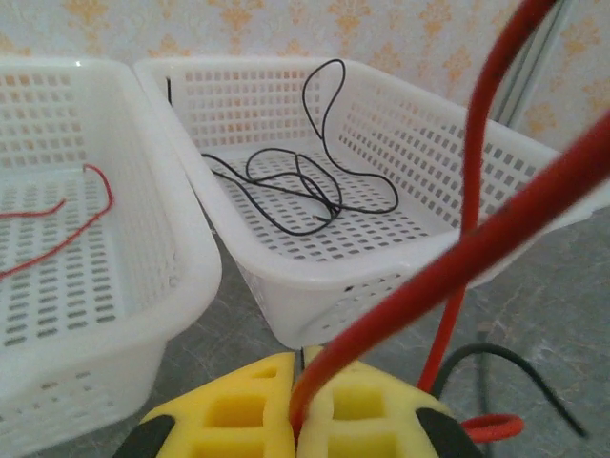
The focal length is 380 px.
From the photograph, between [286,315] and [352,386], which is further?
[286,315]

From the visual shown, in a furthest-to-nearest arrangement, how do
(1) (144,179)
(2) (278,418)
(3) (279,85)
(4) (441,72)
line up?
(4) (441,72), (3) (279,85), (1) (144,179), (2) (278,418)

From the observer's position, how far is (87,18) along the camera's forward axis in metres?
0.340

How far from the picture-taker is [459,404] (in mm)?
221

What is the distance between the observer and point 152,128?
0.771ft

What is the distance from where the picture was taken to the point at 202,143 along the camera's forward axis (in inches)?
16.60

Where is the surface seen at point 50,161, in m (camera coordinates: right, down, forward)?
(-0.242, -0.066, 0.359)

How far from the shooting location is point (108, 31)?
35.3cm

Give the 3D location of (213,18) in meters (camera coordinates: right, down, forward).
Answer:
(-0.090, -0.220, 0.388)

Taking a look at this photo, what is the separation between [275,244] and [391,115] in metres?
0.204

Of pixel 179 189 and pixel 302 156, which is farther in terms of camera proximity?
pixel 302 156

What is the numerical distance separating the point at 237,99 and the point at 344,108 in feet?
0.431

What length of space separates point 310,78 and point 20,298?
1.199 ft

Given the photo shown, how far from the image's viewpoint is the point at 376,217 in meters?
0.363

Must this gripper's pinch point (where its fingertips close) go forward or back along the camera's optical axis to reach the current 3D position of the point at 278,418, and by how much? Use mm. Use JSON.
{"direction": "back", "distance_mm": 32}

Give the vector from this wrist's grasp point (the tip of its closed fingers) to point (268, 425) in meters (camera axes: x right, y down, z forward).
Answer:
(-0.006, -0.003, -0.034)

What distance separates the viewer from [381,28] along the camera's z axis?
48.3 centimetres

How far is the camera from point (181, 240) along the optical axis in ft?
0.512

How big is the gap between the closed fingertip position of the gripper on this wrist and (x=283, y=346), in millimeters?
152

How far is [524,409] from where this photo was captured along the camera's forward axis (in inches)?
8.77

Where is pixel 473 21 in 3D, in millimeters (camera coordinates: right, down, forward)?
(252, -304, 542)

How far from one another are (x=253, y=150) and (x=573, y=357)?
0.359 metres

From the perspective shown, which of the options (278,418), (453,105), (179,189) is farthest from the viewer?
(453,105)

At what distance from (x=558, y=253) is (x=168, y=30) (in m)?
0.444

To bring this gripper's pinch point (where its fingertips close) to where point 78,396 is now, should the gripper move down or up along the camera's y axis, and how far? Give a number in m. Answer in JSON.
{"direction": "down", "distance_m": 0.029}

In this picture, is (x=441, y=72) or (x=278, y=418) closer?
(x=278, y=418)

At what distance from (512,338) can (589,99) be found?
1.607 ft
